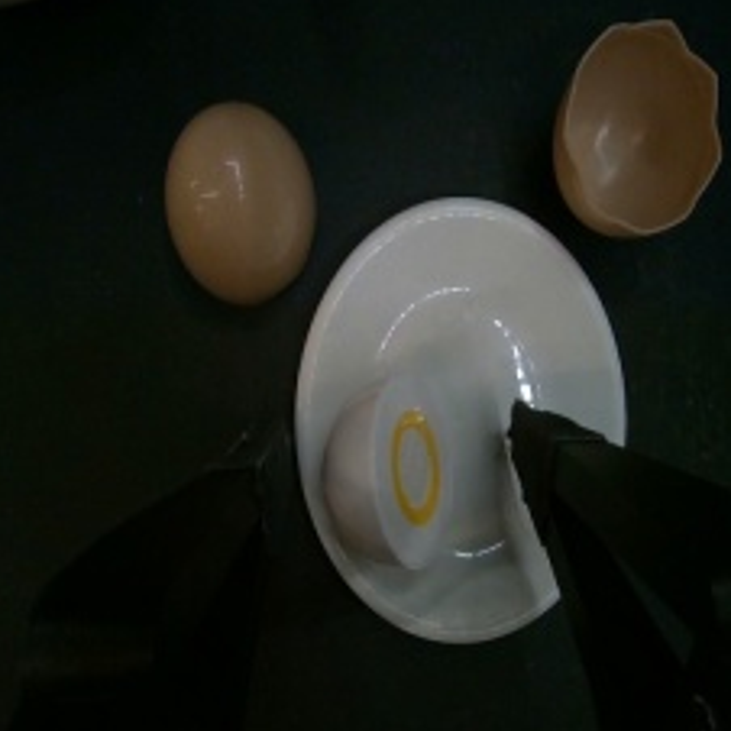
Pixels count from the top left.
Guess how far the spot at pixel column 140, row 185 is from the lens. Answer in a sentence. The spot at pixel column 140, row 185 is at a depth of 15.6 centimeters.
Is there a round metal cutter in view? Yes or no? No.
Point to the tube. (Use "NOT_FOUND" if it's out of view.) NOT_FOUND
Taking 30 centimeters as the threshold, is the small white plate near column 545, row 325 beyond it from the camera? Yes or no? (Use "NOT_FOUND" if it's out of view.) No.
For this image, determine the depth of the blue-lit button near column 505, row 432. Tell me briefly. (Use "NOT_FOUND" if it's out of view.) NOT_FOUND
how far away is the spot at pixel column 564, row 493 from the camera in this shot
Answer in a sentence. The z-distance from the camera to the spot at pixel column 564, row 493 is 11.4 centimeters.
